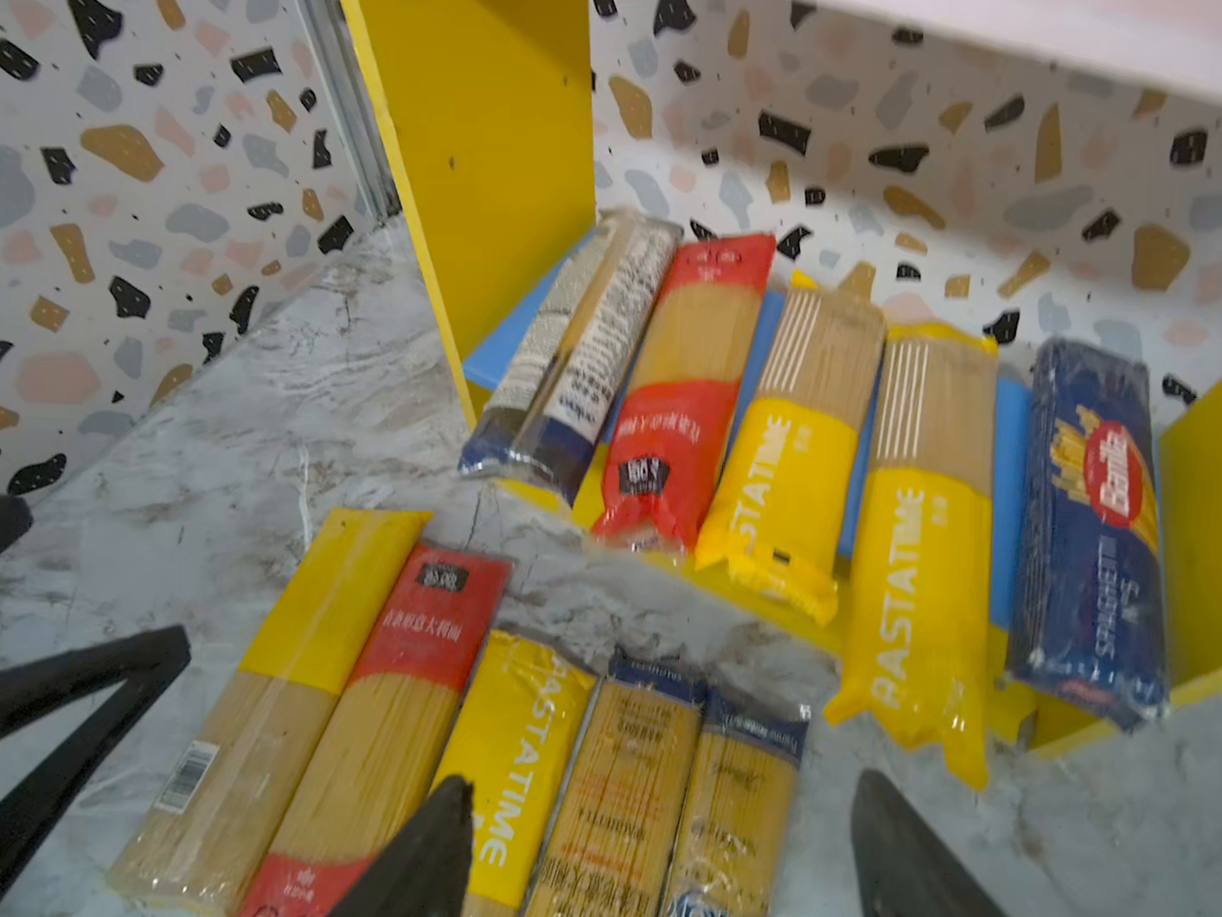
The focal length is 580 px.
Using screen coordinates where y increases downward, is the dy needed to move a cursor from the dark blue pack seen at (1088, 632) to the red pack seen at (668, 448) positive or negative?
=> Negative.
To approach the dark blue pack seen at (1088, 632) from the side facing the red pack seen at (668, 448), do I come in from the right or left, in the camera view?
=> Left.
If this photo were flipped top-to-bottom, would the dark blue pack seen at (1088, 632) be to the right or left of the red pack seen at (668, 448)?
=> Right.
